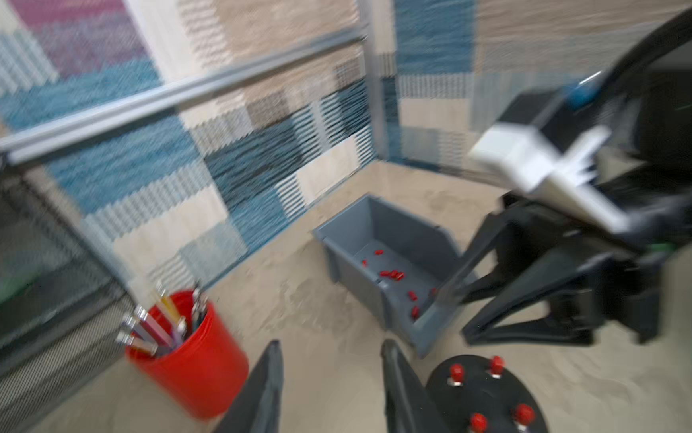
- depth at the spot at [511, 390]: 28 cm
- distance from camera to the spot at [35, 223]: 39 cm
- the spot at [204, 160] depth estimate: 56 cm
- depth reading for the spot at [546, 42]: 53 cm
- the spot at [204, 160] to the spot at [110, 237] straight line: 21 cm
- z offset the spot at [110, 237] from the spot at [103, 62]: 8 cm
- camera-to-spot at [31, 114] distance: 35 cm
